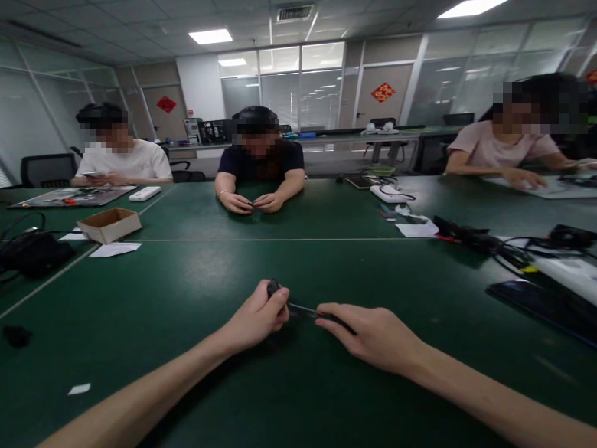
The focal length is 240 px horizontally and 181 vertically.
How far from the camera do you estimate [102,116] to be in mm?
961

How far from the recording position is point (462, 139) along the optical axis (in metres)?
1.299

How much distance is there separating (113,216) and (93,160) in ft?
2.989

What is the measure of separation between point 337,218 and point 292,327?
17.93 inches

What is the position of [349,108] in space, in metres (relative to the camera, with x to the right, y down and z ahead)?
(1.029, -3.153, 4.891)

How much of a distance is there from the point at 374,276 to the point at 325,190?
1.926ft

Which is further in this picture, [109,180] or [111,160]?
[111,160]

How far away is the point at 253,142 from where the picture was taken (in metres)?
0.909

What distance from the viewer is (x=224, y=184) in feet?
2.914

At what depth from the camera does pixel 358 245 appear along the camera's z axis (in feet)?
2.066

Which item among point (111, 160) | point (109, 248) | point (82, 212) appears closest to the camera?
point (109, 248)

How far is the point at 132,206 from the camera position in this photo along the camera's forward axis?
0.809 metres

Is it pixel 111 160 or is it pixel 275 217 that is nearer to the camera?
pixel 275 217

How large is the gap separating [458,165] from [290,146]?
85.8 cm

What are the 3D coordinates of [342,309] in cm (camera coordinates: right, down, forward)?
(5.2, 14.7, 35.0)

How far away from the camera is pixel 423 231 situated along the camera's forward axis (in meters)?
0.699

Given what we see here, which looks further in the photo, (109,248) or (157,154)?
(157,154)

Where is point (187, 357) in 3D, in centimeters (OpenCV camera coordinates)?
(-12.8, 20.1, 27.2)

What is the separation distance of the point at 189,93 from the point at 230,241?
5569 mm

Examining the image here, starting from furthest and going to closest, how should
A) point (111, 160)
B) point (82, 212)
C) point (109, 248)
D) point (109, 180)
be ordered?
point (111, 160) > point (109, 180) > point (82, 212) > point (109, 248)

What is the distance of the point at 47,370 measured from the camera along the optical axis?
0.946 feet

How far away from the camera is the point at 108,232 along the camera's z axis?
21.88 inches

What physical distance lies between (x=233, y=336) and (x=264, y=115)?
0.935 metres
